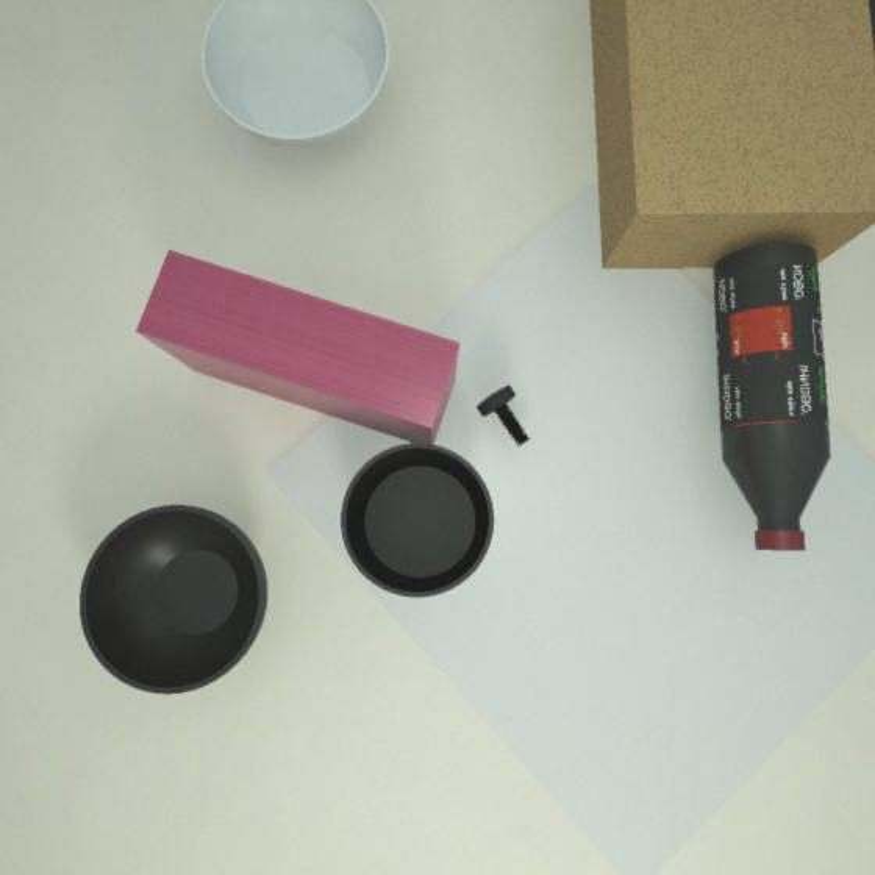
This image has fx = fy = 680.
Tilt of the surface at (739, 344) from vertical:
32 deg
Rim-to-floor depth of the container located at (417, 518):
70 millimeters
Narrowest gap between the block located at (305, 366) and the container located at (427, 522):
6 millimeters
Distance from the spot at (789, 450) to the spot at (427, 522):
242 millimeters
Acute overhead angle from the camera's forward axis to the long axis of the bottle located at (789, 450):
0 deg
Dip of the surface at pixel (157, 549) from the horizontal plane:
43 deg
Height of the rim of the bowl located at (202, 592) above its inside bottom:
45 millimeters
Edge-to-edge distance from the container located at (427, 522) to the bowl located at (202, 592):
61 millimeters
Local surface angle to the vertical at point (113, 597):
31 deg
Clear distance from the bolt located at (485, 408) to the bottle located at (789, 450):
132 millimeters
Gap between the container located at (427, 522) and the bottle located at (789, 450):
168 millimeters
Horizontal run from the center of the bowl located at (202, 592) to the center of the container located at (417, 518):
167 millimeters
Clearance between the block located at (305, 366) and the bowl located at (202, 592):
90 millimeters
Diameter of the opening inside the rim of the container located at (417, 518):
87 millimeters
